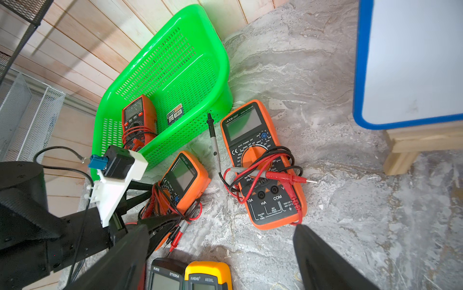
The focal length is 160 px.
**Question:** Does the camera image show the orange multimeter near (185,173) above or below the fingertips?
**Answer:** above

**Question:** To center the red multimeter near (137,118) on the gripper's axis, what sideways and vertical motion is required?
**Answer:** left by 0.211 m, then down by 0.039 m

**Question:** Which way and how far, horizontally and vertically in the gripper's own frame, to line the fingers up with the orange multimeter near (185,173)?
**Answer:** left by 0.067 m, then down by 0.084 m

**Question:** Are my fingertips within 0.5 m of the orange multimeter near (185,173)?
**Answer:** yes

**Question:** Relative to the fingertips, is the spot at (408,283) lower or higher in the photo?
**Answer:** lower

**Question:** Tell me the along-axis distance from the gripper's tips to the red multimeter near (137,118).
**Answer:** 0.319 m

